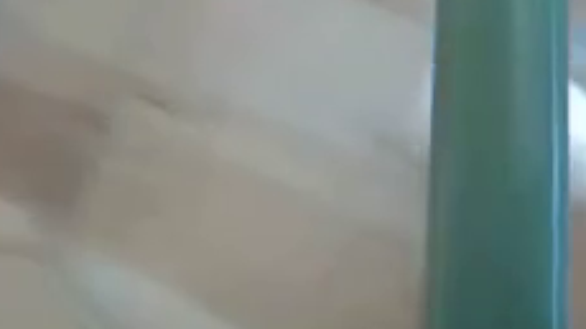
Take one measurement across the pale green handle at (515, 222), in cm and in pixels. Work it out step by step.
Actual span: about 1.6 cm
Edges: (428, 222), (564, 223)
Span in pixels = sqrt((564 - 428)^2 + (223 - 222)^2) = 136 px
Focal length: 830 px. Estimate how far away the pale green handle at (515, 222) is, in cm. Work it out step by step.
Depth = focal length * actual span / span in pixels = 830 * 1.6 / 136 = 9.8 cm
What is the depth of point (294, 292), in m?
0.193
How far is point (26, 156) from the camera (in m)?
0.205
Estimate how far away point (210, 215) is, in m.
0.196
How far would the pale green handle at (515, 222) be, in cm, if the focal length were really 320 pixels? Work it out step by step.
Depth = focal length * actual span / span in pixels = 320 * 1.6 / 136 = 3.8 cm
